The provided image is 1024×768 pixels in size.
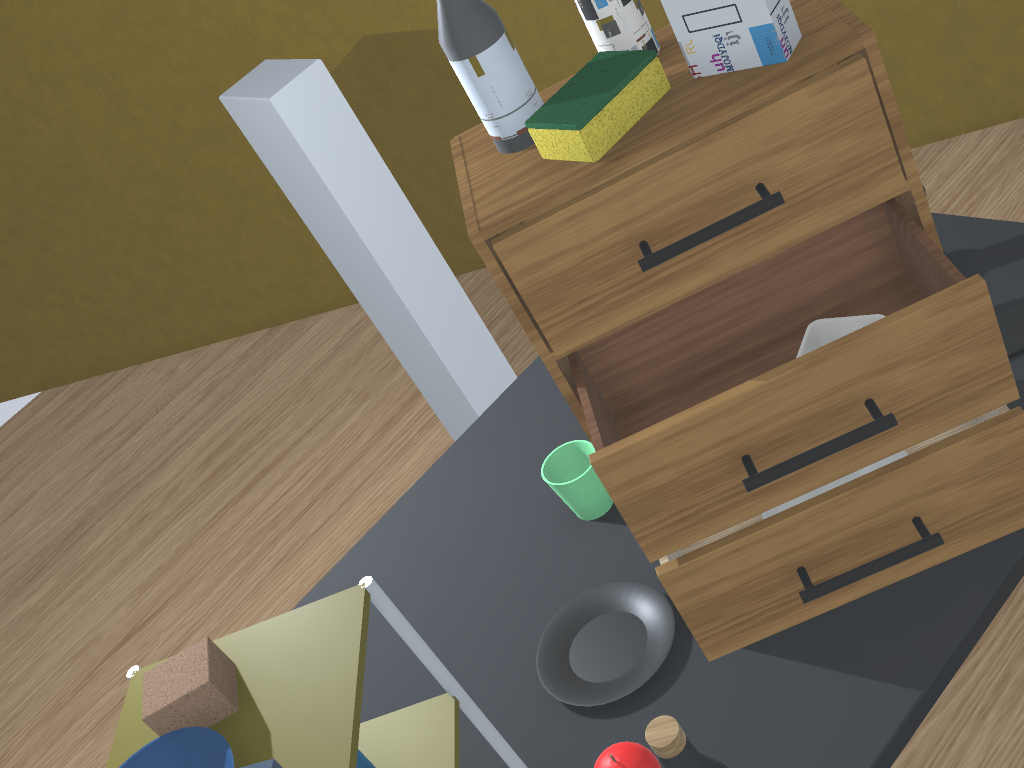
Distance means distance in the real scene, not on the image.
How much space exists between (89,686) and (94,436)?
4.700 feet

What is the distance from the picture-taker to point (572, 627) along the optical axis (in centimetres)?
142.2

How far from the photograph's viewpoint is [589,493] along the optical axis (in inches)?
59.87

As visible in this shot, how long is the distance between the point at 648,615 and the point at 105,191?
11.513ft

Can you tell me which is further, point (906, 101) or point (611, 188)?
point (906, 101)

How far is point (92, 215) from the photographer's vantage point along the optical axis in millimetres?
4421

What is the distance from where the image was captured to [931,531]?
1045 mm

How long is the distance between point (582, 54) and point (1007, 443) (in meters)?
2.757

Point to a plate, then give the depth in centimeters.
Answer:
(605, 643), 138.5 centimeters

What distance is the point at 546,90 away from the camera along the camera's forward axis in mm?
1159

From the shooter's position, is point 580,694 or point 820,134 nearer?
point 820,134

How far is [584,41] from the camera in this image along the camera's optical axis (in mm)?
3515

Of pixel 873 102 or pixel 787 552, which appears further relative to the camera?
pixel 787 552

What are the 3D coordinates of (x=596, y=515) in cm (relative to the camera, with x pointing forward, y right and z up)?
(155.0, 11.0, -17.2)

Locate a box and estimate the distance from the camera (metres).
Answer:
(190, 689), 1.017 metres

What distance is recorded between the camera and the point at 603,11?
105.5 cm

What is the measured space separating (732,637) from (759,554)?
0.102 m

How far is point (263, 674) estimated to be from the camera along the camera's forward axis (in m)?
1.059

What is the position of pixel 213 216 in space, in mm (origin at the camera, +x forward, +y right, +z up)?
(4296, -1081, 607)
